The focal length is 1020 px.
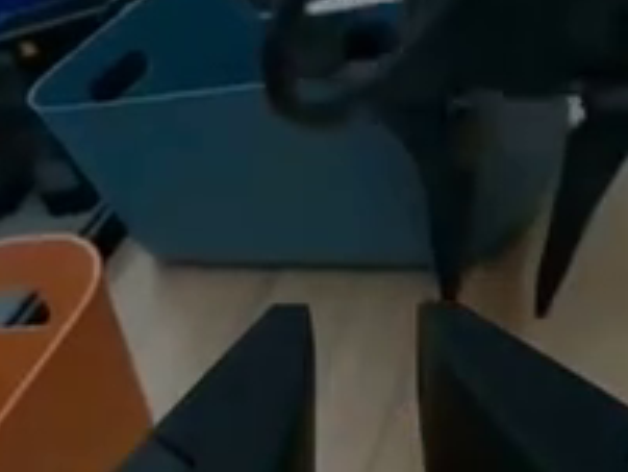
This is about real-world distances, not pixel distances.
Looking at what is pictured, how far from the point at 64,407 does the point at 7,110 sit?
254.7 centimetres

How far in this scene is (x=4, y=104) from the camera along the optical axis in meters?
2.677

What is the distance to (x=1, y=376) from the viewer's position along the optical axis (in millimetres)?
435

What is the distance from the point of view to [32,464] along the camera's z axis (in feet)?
1.037

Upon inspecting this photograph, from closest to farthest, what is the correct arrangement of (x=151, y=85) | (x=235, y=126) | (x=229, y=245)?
1. (x=235, y=126)
2. (x=229, y=245)
3. (x=151, y=85)

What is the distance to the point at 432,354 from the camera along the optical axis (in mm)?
98

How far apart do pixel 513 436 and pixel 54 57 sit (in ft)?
8.252

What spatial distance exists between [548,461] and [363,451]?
0.347 m

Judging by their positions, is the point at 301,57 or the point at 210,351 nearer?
the point at 301,57

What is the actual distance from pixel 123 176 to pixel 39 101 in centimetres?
7.1

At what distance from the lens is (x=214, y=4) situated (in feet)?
2.157

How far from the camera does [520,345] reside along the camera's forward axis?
9.3 cm

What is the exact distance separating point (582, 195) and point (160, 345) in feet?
0.857

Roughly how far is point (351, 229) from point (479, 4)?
233 millimetres

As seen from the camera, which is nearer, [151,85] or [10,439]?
[10,439]

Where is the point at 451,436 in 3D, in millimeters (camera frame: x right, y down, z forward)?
(12, 18, 92)

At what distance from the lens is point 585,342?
0.419 m

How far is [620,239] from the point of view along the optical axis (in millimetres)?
467

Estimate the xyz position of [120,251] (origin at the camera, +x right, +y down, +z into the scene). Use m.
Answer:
(-0.122, 0.009, 0.627)

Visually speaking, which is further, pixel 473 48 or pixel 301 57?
pixel 301 57

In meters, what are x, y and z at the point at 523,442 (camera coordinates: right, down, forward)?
(0.015, 0.015, 0.074)

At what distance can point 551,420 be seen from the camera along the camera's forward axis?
7.8cm

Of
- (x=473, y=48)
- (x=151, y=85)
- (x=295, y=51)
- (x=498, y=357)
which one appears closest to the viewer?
(x=498, y=357)
